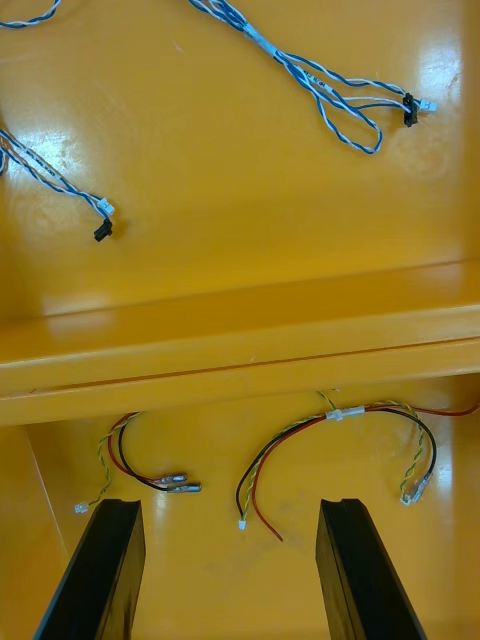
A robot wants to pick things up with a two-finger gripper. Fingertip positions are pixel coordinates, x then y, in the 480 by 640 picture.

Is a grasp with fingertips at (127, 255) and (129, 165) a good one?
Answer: No

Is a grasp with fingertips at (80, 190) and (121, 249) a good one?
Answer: Yes

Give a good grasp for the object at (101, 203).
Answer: [[106, 263], [109, 174]]

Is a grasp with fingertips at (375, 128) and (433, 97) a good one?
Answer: No

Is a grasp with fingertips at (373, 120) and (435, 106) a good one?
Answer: No

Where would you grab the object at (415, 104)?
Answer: [[375, 64], [438, 157]]

